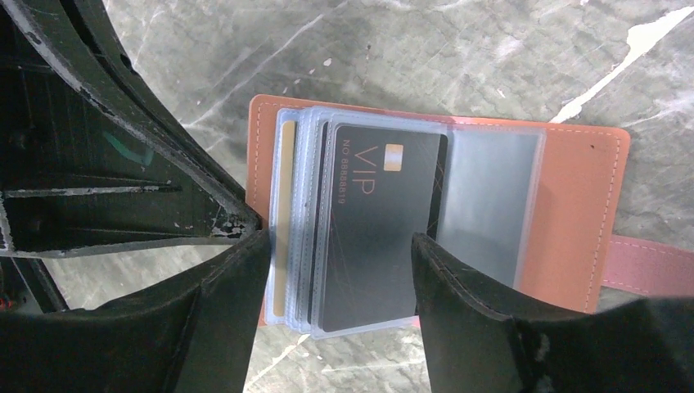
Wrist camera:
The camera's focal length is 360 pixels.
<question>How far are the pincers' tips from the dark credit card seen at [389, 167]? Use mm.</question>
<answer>~36 mm</answer>
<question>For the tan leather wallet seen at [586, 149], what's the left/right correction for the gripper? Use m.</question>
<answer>0.099 m right</answer>
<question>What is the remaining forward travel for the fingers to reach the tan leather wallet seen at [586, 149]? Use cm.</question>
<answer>~2.3 cm</answer>
